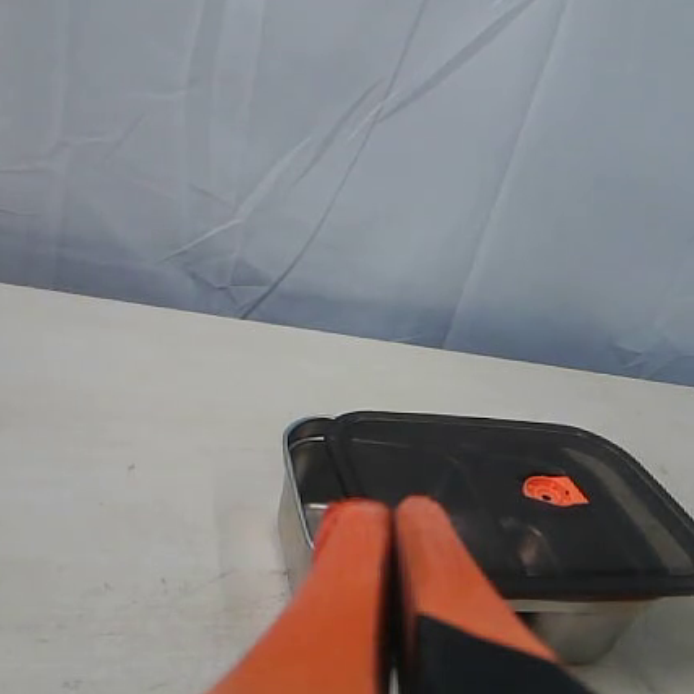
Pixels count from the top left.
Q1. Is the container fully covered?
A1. No, only partly covered

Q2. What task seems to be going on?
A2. The gripper seems to be moving the lid on a metal food container.

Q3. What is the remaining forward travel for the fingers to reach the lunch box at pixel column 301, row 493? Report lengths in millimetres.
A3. 278 millimeters

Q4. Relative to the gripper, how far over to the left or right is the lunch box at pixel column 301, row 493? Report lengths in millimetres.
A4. Left 46 millimeters

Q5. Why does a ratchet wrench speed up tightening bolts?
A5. It turns the bolt in one direction and swings back freely, so you needn't lift it off between strokes.

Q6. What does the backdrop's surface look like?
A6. It is a plain, pale grey-blue sheet with creases and wrinkles.

